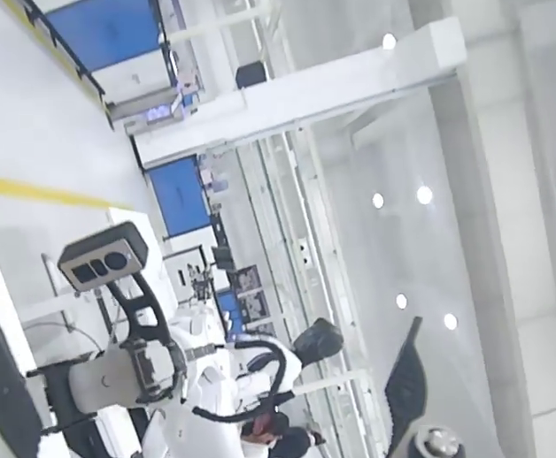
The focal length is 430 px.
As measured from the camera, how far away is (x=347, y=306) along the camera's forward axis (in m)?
7.041

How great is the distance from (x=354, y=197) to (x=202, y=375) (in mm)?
6876

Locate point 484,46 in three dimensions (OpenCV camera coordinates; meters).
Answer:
(2.198, -1.953, 5.244)

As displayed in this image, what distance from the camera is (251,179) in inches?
290.31

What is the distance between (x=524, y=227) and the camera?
536.5 centimetres

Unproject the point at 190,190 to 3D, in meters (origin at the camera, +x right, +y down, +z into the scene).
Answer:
(-1.364, -0.615, 6.738)

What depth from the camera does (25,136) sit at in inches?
101.69

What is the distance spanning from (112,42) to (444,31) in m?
3.523

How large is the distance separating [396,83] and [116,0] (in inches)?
132.43

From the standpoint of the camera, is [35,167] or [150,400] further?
[35,167]

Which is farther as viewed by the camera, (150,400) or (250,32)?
(250,32)

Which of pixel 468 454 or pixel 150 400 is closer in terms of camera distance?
pixel 468 454

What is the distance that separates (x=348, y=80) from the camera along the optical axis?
18.510ft

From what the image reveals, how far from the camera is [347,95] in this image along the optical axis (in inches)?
223.48

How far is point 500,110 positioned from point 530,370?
3066 mm

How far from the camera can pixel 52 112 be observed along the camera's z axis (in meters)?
3.310

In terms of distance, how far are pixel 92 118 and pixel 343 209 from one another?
4024 mm

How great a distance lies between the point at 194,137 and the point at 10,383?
239.47 inches

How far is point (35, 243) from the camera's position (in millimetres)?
2240

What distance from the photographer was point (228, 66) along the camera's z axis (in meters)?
6.508

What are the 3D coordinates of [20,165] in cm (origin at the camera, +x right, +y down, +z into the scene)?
(-152.5, -40.2, 237.8)

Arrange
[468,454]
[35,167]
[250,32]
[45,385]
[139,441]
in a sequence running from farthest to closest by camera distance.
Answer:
[250,32] → [35,167] → [139,441] → [45,385] → [468,454]

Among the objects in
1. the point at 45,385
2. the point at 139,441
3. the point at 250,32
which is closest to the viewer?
the point at 45,385
